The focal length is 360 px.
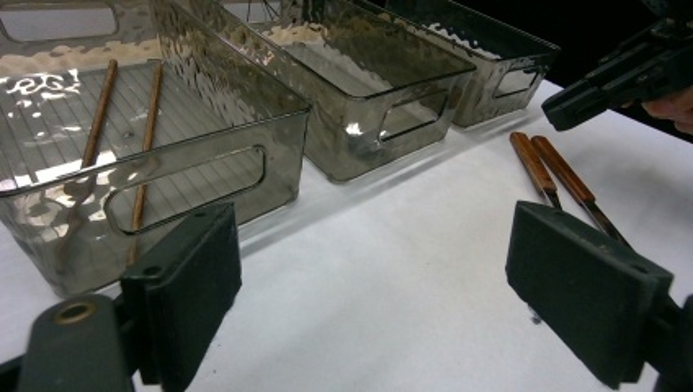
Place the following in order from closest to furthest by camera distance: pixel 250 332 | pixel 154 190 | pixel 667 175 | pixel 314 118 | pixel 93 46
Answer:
pixel 250 332 → pixel 154 190 → pixel 314 118 → pixel 93 46 → pixel 667 175

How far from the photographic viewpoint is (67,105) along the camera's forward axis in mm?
294

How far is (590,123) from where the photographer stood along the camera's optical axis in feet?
1.52

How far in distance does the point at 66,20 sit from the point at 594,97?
46.5 cm

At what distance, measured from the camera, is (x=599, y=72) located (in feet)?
1.03

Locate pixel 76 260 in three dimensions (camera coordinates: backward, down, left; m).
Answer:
(-0.166, 0.030, 0.127)

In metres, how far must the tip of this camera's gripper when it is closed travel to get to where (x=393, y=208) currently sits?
0.16

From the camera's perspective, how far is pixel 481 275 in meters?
0.24

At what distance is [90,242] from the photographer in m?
0.17

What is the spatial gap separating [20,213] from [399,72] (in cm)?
33.9

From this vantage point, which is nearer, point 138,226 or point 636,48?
point 138,226

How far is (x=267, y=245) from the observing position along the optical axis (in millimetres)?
227

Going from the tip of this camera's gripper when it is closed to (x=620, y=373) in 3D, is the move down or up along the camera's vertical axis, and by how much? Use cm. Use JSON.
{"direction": "down", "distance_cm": 2.6}

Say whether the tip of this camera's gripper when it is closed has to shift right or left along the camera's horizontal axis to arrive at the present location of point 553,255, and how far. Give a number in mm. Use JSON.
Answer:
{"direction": "right", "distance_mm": 38}

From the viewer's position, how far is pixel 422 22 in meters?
0.54

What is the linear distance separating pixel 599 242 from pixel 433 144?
28.8 cm

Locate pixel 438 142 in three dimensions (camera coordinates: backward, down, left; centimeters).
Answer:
(-35.8, -5.4, -9.3)

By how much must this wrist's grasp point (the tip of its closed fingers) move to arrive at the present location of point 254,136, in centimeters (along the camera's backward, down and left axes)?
(-7.9, -4.0, 6.0)

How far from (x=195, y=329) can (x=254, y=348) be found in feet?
0.38

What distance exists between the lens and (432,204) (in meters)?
0.28

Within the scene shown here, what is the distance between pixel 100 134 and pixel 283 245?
0.575 ft

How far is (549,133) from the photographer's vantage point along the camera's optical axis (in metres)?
0.42

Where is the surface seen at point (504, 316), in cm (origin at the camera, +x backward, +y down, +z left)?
(-21.8, 7.4, -9.7)

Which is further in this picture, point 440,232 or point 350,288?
point 440,232

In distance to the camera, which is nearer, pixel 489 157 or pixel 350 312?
pixel 350 312

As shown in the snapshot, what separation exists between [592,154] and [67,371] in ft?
1.57

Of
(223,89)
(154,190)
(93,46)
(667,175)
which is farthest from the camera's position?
(667,175)
